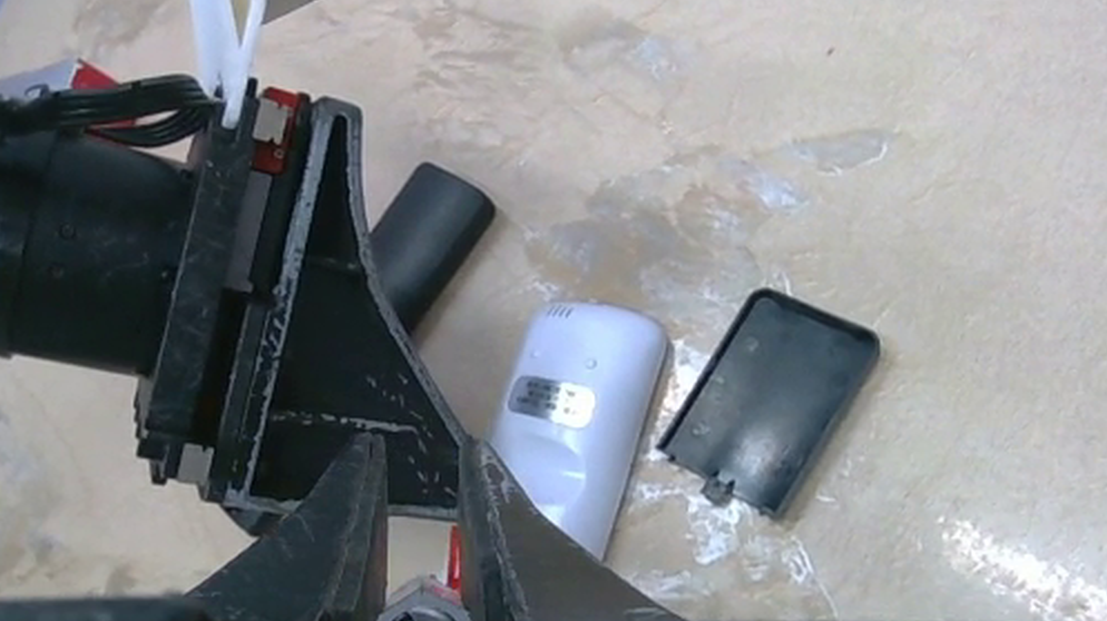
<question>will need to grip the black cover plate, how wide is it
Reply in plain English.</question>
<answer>The black cover plate: about 0.038 meters.</answer>
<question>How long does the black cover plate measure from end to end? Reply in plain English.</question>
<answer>Probably 0.060 meters.</answer>
